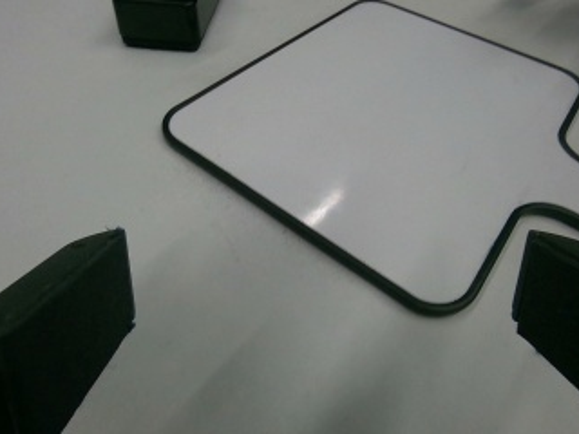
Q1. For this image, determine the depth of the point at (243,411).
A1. Around 0.120 m.

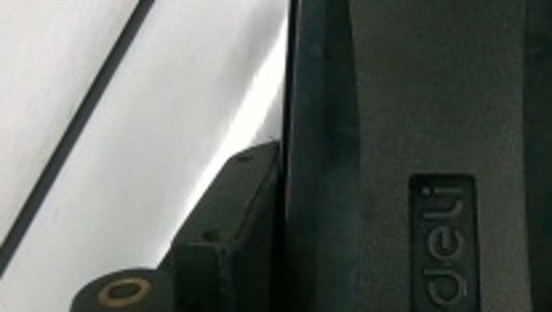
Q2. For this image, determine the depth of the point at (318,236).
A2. Around 0.077 m.

